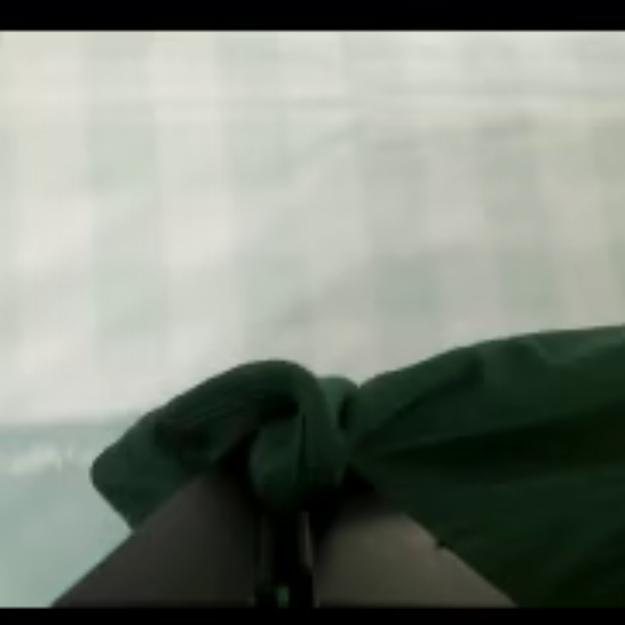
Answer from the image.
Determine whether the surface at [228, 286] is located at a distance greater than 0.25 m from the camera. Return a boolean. true
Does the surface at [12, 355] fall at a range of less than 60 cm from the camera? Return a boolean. true
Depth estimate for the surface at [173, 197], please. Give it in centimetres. Roughly 47.1 cm.
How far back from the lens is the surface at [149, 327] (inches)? Maybe 17.7 in.
